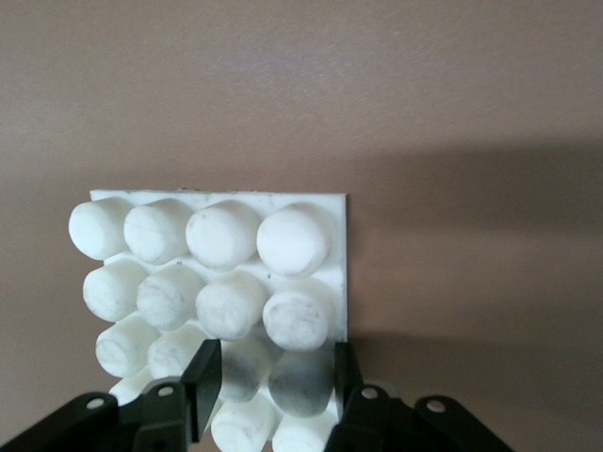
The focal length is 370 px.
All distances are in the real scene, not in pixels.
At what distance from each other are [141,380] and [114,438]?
0.214 feet

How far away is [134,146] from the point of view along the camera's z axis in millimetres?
166

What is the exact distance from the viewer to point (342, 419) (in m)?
0.103

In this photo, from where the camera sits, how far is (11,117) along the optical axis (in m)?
0.186

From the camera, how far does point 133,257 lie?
0.554ft

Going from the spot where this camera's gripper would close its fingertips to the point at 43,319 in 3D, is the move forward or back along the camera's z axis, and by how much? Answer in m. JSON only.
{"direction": "forward", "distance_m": 0.056}

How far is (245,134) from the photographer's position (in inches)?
5.78

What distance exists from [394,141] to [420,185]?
0.059ft

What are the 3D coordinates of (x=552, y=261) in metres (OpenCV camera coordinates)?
(0.084, 0.011, 0.122)

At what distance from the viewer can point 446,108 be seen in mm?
120

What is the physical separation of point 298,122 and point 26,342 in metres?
0.228

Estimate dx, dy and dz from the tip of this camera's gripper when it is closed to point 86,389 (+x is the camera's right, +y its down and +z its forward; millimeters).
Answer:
(-124, 41, 60)

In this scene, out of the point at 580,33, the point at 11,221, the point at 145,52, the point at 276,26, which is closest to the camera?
the point at 580,33

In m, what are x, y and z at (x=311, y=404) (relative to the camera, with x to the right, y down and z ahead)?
(0.003, 0.068, 0.140)

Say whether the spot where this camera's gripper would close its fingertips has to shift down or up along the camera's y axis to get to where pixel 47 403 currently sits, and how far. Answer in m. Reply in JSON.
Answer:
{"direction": "down", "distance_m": 0.058}

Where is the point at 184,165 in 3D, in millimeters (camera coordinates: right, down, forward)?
(-53, -27, 160)

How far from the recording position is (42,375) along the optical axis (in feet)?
0.769

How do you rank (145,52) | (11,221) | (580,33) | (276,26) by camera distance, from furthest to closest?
1. (11,221)
2. (145,52)
3. (276,26)
4. (580,33)

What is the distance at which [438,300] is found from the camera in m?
0.138

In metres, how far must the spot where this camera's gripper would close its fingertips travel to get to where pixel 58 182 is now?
0.145

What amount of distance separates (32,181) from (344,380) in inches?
7.47

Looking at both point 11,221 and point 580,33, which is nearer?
point 580,33

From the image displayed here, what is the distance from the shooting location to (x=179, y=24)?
0.144m

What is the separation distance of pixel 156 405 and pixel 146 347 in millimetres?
61

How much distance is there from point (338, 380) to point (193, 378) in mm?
51

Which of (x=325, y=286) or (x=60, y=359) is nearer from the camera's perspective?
(x=325, y=286)

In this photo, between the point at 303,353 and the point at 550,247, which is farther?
the point at 303,353
